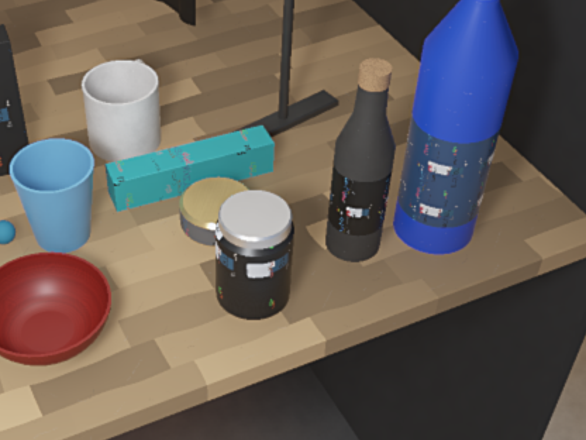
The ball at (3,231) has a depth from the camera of 102.7 centimetres.
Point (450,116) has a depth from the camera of 94.3 centimetres.
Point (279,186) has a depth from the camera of 113.7 centimetres.
